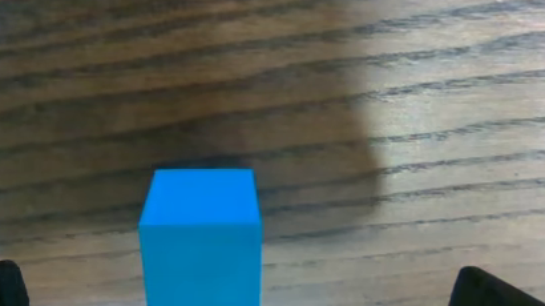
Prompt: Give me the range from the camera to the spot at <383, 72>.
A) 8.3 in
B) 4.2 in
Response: B

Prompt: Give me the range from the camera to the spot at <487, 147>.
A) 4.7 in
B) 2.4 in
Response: A

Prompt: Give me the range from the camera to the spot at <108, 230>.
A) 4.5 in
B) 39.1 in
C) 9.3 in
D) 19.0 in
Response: A

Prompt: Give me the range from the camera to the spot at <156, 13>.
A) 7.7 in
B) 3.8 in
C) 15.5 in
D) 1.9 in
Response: B

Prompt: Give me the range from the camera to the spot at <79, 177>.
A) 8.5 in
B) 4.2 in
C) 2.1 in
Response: B

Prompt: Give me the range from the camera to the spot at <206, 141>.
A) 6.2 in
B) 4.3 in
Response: B

